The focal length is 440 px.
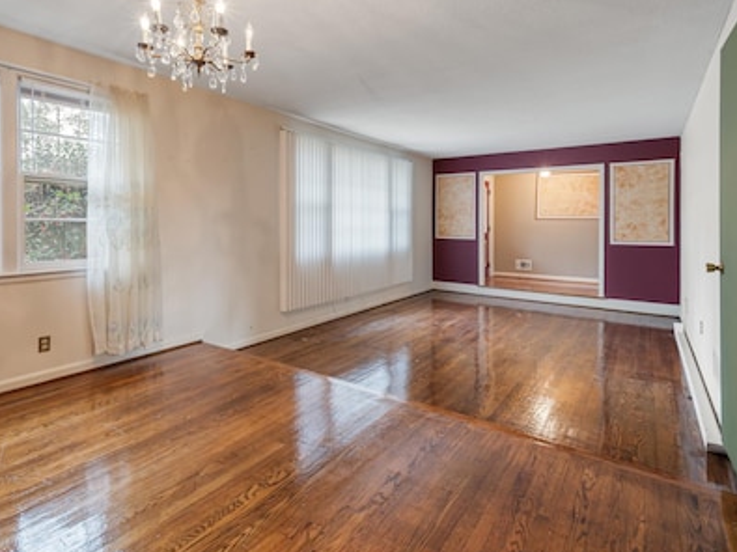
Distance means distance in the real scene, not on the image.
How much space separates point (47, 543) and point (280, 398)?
1412 mm

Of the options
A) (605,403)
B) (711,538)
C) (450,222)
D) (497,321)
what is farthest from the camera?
(450,222)

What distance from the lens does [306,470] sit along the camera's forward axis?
2076 millimetres

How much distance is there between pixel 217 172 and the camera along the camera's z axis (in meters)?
3.96

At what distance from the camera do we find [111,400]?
2760 millimetres

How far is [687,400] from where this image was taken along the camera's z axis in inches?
133

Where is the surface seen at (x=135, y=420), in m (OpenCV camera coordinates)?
(-1.34, 0.81, 2.51)

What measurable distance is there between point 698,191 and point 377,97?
9.17 ft

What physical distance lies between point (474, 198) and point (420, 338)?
359 centimetres

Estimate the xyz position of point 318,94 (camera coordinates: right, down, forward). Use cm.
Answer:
(-49, -173, 396)

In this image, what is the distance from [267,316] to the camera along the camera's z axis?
473 cm

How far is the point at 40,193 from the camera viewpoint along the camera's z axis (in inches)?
114

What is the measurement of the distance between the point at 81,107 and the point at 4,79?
0.49 metres

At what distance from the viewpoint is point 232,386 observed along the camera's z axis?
9.93ft

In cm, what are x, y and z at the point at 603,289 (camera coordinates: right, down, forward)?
(338, 15, 669)

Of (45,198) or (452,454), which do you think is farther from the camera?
(45,198)

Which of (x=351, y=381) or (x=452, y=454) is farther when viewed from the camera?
(x=351, y=381)

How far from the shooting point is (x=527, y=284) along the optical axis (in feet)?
26.1

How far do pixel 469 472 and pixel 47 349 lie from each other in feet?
9.33

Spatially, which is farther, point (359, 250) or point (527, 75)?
point (359, 250)

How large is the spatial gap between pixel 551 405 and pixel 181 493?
2438mm

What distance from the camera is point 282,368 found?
341 cm

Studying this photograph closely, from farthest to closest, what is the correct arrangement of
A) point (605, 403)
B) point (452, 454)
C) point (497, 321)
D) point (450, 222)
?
1. point (450, 222)
2. point (497, 321)
3. point (605, 403)
4. point (452, 454)
